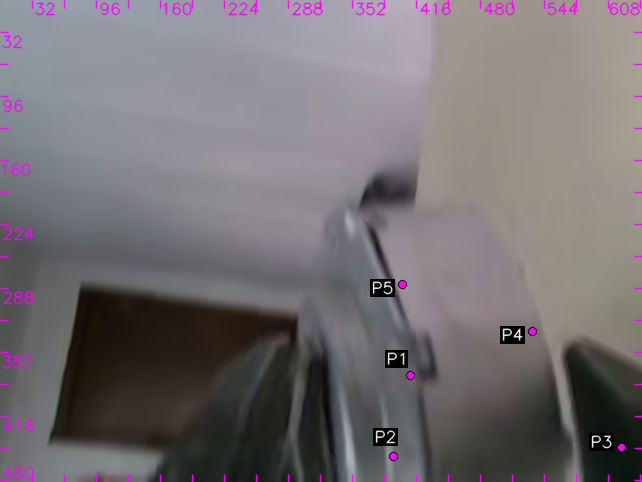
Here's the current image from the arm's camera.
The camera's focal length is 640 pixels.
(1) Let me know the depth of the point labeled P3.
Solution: approx. 77 millimetres
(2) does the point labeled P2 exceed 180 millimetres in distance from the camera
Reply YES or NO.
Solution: NO
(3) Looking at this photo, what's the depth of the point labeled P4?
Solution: approx. 96 millimetres
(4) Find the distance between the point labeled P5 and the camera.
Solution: approx. 96 millimetres
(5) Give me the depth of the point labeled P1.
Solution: approx. 89 millimetres
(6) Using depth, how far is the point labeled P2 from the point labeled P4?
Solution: approx. 29 millimetres
